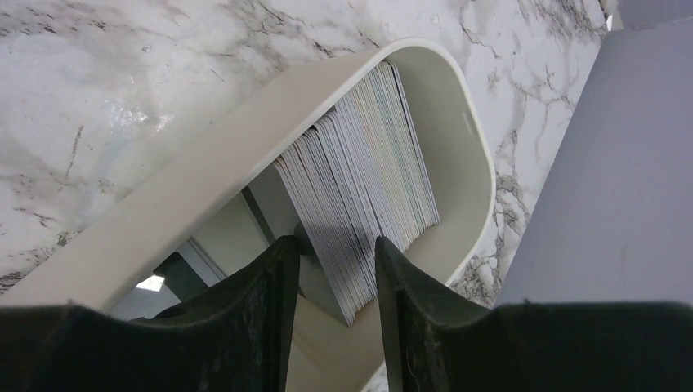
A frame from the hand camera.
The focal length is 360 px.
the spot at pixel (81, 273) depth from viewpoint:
106 mm.
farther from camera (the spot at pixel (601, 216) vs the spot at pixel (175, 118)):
The spot at pixel (601, 216).
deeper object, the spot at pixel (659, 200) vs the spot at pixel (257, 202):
The spot at pixel (659, 200).
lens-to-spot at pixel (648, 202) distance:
323 mm.
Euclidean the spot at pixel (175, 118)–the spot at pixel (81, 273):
73 mm.
